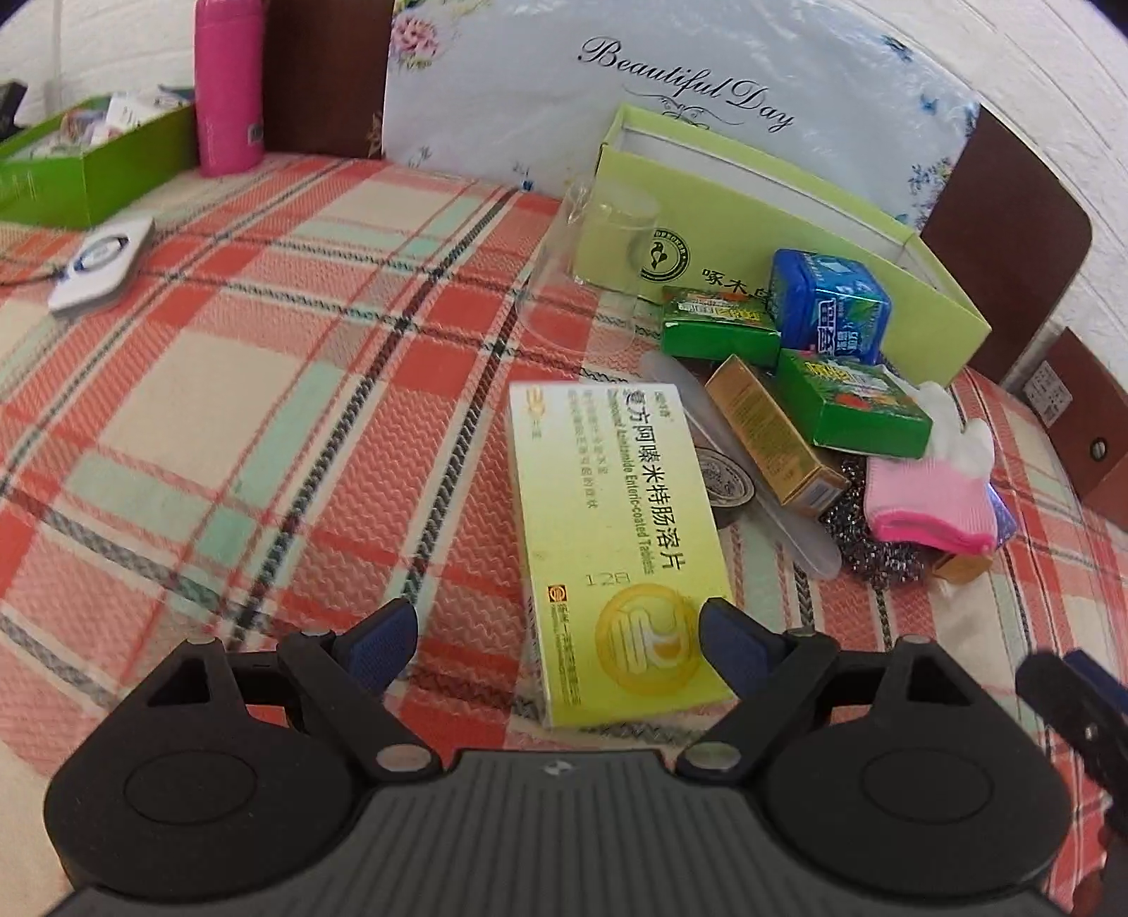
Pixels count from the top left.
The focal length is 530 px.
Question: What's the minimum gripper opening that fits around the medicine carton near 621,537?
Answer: About 6.3 cm

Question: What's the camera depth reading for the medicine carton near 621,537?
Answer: About 16.0 cm

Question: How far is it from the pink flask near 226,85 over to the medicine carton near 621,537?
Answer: About 46.8 cm

